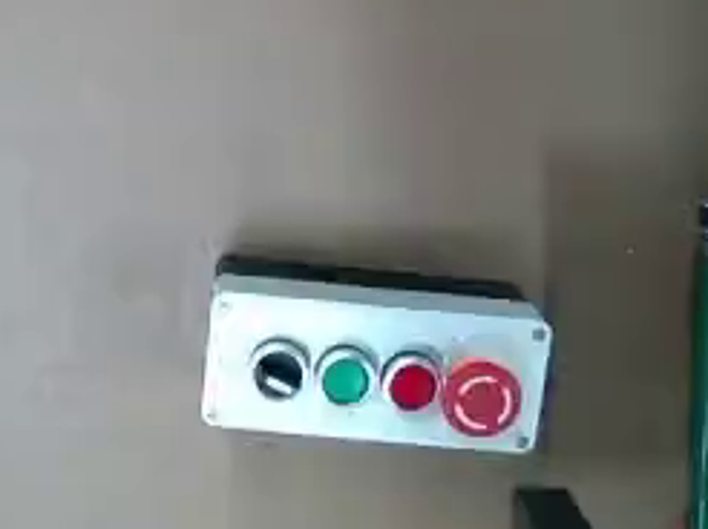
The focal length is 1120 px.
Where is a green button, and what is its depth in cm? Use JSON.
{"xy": [343, 372], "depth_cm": 54.8}
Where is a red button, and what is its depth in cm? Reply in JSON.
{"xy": [484, 392], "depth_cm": 54.1}
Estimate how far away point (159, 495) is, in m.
0.639
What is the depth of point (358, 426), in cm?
55.5
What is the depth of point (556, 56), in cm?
60.0
